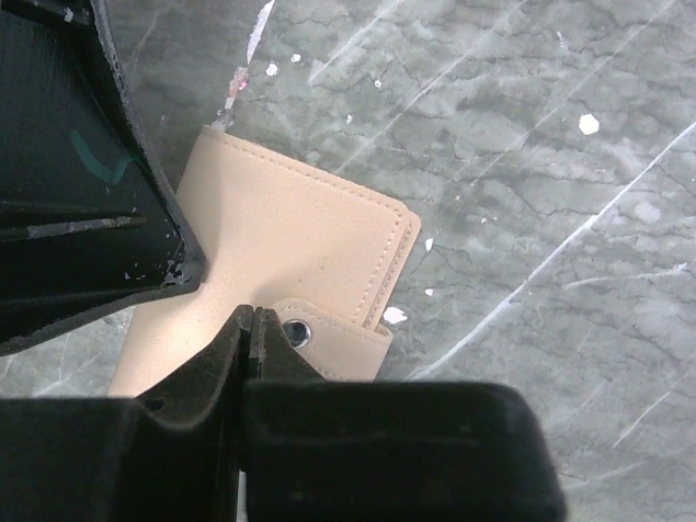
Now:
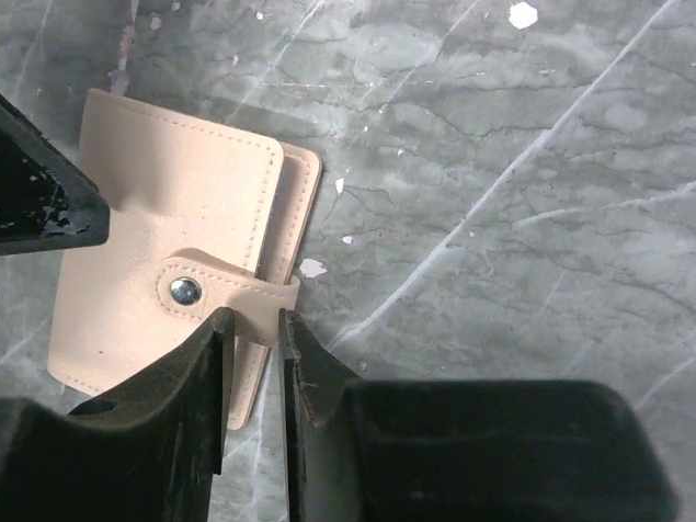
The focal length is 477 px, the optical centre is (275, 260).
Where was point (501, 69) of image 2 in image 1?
[568, 163]
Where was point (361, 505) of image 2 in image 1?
on the gripper
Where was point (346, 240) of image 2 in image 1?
[428, 292]
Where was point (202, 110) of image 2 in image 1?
[309, 160]
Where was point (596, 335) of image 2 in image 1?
[609, 375]
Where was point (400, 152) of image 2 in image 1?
[483, 221]
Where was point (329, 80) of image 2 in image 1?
[432, 151]
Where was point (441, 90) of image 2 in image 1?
[522, 173]
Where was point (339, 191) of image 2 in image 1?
[428, 249]
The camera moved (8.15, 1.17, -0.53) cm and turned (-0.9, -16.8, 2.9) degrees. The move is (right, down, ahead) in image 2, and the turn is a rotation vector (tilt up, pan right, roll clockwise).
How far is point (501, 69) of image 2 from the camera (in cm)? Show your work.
Same point in image 1: (568, 163)
Lens distortion: small
With the camera's turn undone = (568, 163) rotated by (0.9, 16.8, -2.9) degrees = (806, 104)
Disparity in x = 806 - 501 = 305 px
Pixels from centre = 806 - 275 = 531 px
Depth = (focal length * move right - pixels from centre * move ahead) / disparity = (477 * 8.15 - 531 * (-0.53)) / 305 = (3887.55 - (-281.43)) / 305 = 4168.98 / 305 = 13.7 cm
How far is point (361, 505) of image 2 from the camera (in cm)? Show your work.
Same point in image 1: it moves with the camera, so can't triangulate
Depth: about 3.4 cm
